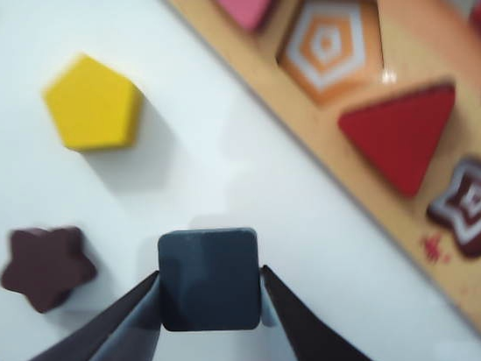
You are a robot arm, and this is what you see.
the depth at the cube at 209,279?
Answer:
The camera is 12.1 cm from the cube at 209,279.
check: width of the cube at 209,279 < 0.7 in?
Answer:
No.
